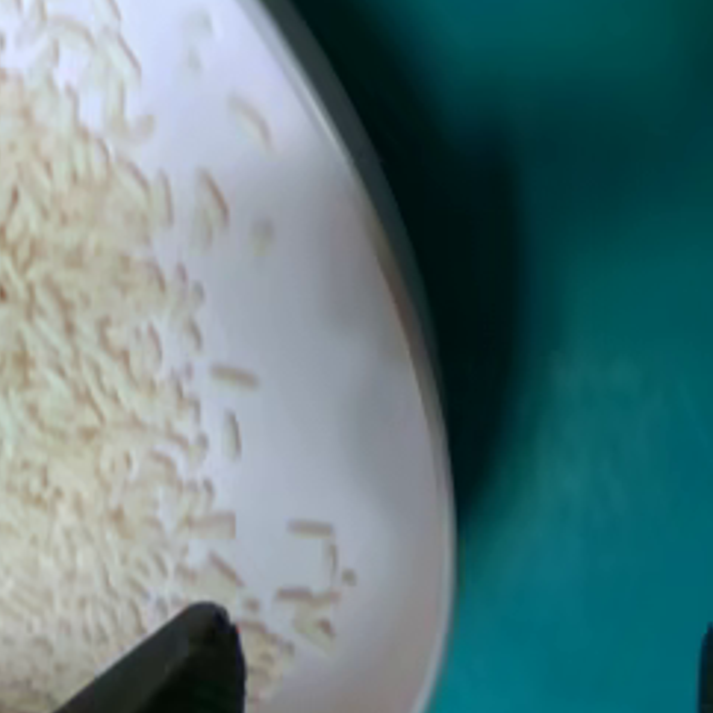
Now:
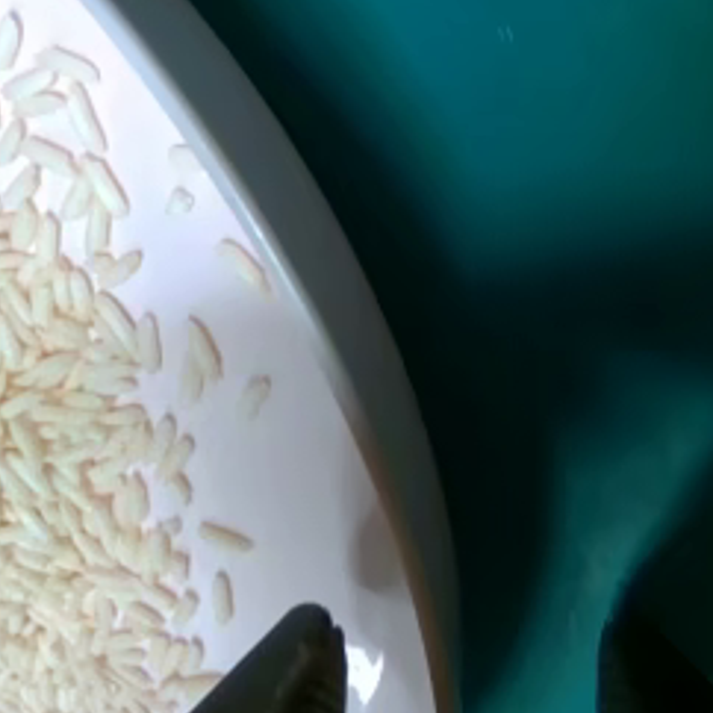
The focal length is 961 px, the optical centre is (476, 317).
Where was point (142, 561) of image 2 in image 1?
[156, 411]
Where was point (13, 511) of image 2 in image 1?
[37, 370]
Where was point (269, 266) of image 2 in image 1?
[273, 116]
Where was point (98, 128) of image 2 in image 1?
[113, 5]
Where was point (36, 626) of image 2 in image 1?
[55, 487]
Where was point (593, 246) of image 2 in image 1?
[547, 86]
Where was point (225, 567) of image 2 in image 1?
[233, 407]
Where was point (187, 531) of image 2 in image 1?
[197, 377]
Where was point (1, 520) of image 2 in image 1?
[26, 379]
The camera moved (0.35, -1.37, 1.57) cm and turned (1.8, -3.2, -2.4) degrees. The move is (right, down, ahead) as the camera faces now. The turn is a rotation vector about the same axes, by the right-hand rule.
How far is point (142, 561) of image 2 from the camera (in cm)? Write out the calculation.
Match in image 1: (156, 411)
Lens distortion: small
With the camera's turn undone = (156, 411) rotated by (-1.8, 3.2, 2.4) degrees = (209, 428)
Disparity in y = 428 - 561 = -133 px
Pixels from centre = 428 - 317 = 111 px
Depth = (focal length * move down - pixels from centre * move ahead) / disparity = (961 * (-1.37) - 111 * 1.57) / (-133) = (-1316.57 - 174.27) / (-133) = -1490.84 / (-133) = 11.2 cm
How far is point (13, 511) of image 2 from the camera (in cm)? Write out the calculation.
Match in image 1: (37, 370)
Lens distortion: small
With the camera's turn undone = (37, 370) rotated by (-1.8, 3.2, 2.4) degrees = (97, 382)
Disparity in y = 382 - 511 = -129 px
Pixels from centre = 382 - 317 = 65 px
Depth = (focal length * move down - pixels from centre * move ahead) / disparity = (961 * (-1.37) - 65 * 1.57) / (-129) = (-1316.57 - 102.05) / (-129) = -1418.62 / (-129) = 11.0 cm
